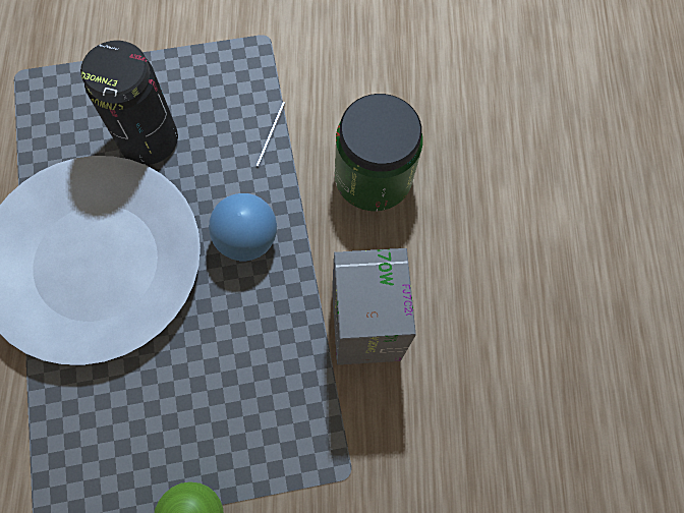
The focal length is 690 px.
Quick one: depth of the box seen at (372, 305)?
56.8 centimetres.
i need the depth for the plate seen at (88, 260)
69.2 centimetres.
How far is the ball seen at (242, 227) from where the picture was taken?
64.4 centimetres.
